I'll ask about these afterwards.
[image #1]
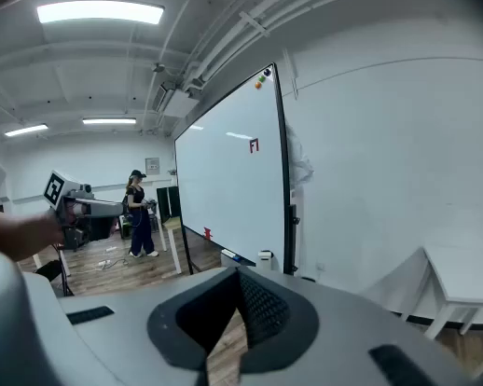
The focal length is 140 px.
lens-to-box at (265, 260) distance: 21 inches
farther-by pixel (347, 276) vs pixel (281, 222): 19 inches
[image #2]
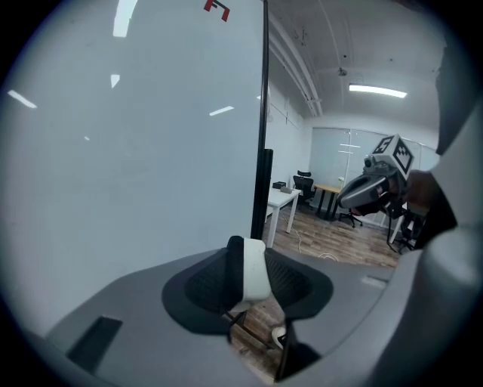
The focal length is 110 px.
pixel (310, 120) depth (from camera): 105 inches
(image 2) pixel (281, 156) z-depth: 84 inches
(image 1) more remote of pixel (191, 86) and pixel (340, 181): pixel (191, 86)
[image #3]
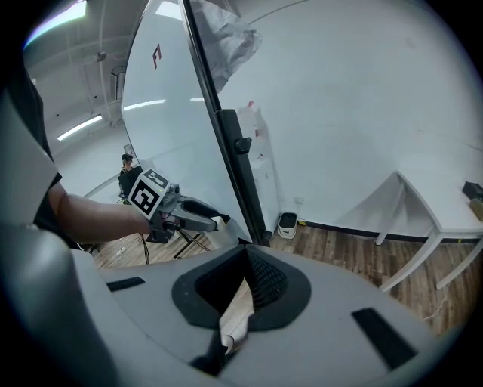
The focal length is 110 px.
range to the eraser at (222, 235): 11 inches
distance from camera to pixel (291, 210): 49 inches
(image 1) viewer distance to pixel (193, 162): 41 inches
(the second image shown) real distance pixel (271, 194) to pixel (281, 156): 44 inches
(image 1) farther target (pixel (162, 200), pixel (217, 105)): pixel (162, 200)
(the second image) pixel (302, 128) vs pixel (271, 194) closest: pixel (271, 194)
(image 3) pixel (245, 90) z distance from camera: 33 inches
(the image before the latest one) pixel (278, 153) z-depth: 80 inches
